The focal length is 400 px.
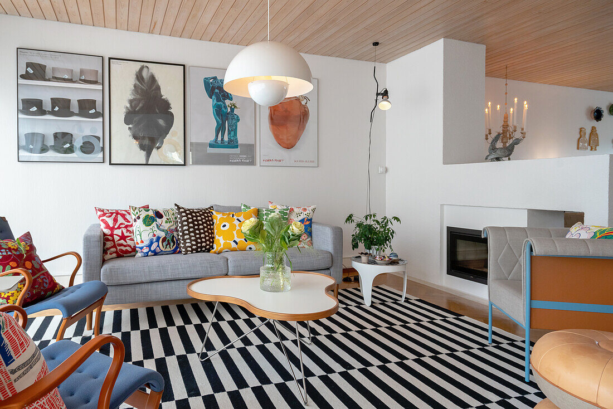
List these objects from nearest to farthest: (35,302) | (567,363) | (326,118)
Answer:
(567,363) < (35,302) < (326,118)

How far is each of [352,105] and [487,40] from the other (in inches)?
67.3

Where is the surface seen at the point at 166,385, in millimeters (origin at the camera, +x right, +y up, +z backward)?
(-772, -1000, -2211)

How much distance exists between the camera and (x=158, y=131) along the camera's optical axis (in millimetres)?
4312

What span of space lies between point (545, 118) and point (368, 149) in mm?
2954

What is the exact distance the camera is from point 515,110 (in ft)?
17.9

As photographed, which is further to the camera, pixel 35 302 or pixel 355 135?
pixel 355 135

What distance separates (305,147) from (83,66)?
253 cm

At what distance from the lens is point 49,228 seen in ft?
13.0

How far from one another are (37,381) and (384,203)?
4.77m

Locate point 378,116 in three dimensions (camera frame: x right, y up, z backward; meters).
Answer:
(0.96, 1.18, -5.38)

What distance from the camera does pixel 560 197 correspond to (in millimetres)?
3322

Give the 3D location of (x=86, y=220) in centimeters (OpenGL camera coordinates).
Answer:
(-226, -16, -409)

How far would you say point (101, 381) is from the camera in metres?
1.50

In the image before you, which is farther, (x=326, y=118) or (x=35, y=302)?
(x=326, y=118)

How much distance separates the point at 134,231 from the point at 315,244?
176cm

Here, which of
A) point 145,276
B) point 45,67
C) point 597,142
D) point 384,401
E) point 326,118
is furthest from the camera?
point 597,142

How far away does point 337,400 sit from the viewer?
209cm

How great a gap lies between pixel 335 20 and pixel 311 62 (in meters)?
1.10

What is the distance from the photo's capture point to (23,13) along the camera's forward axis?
12.3 ft

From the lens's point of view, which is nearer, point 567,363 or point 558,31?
point 567,363

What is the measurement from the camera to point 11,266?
2395mm

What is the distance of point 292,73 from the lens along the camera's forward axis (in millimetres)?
2109
